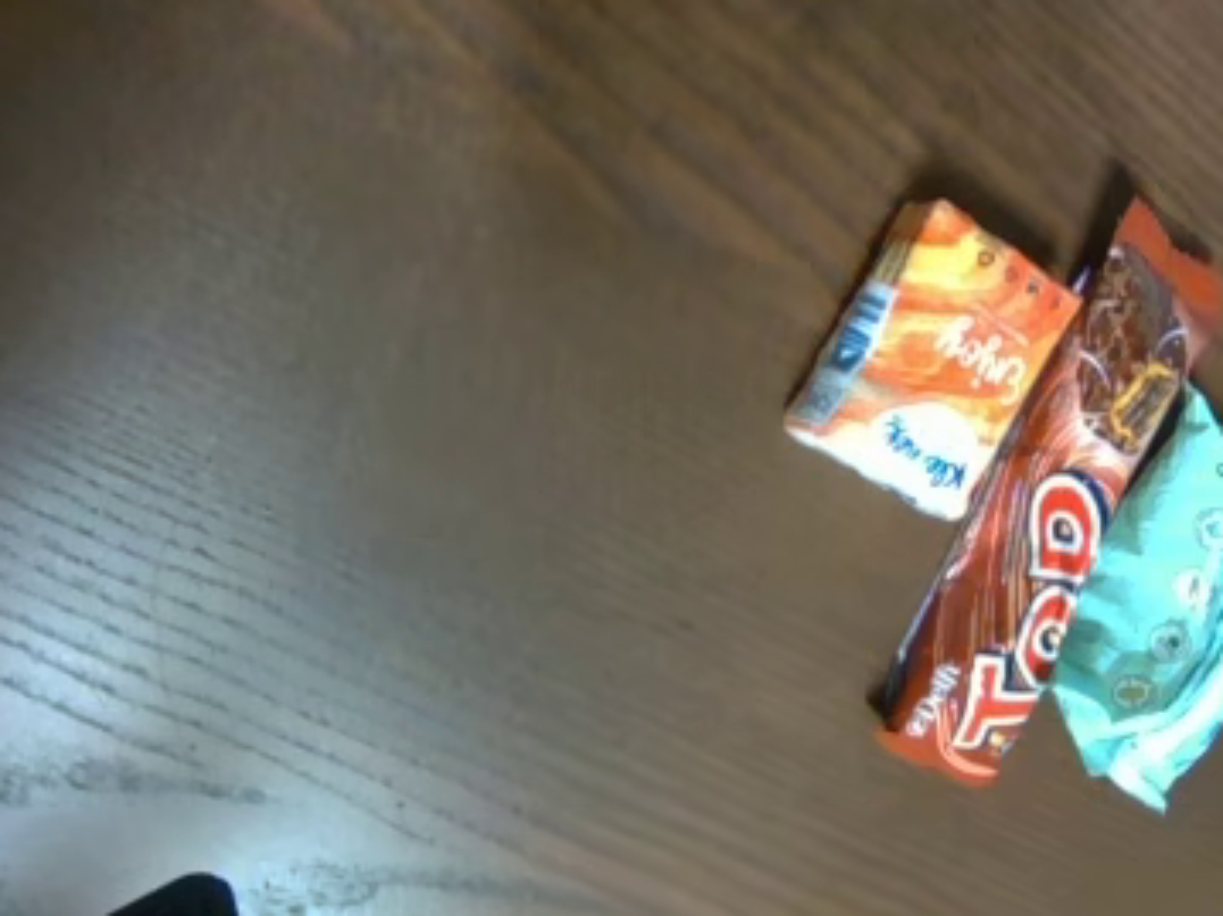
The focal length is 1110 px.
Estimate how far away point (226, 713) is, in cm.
29.1
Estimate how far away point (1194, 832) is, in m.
0.403
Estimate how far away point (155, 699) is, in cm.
28.5
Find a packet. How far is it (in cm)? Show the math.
Position in the image: (979, 652)
Edges: (925, 764), (1181, 252)
Apparent span = √((1181 − 925)² + (764 − 252)²) = 572 px
True span ≈ 16.9 cm
Depth = focal length × true span / apparent span = 1110 × 16.9 / 572 = 32.8 cm
